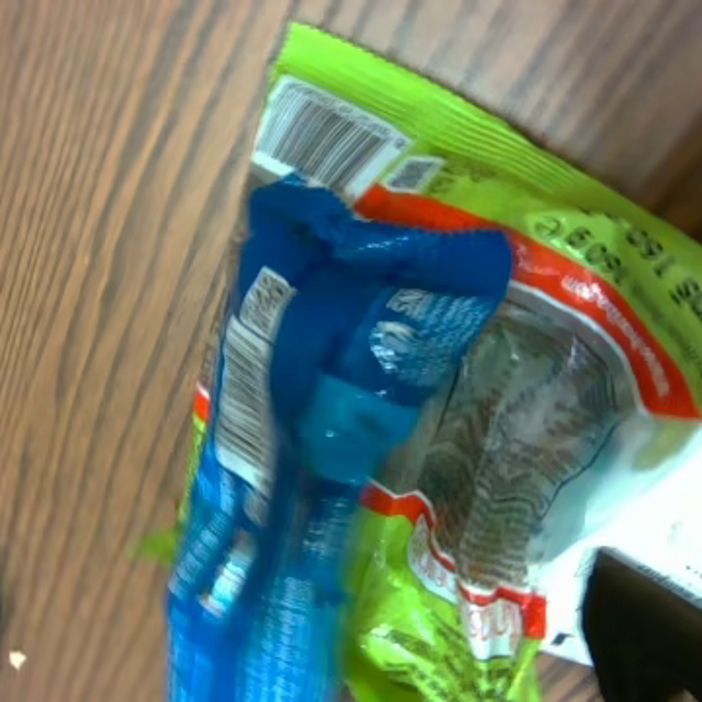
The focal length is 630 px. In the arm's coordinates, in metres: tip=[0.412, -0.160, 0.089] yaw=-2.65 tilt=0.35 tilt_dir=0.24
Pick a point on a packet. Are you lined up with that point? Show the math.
Packet: at (636, 344)
Where the gripper would land: (400, 364)
Gap right in the image ≈ 0.051 m
Gap up in the image ≈ 0.025 m
Image right, in the arm's axes = (cos(yaw), sin(yaw)) = (cos(-2.65), sin(-2.65)) = (-0.882, -0.472)
Image up, in the arm's axes = (-sin(yaw), cos(yaw)) = (0.472, -0.882)
Move = gap right × image right + gap up × image up = 0.051 × (-0.882, -0.472) + 0.025 × (0.472, -0.882) = (-0.033, -0.046) m
Target = tip + move = (0.412, -0.160) + (-0.033, -0.046) = (0.379, -0.206) m
Distance to move = √((-0.033)² + (-0.046)²) = 0.057 m
Lined up (within 0.02 m)? 0.057 ≥ 0.02, so no
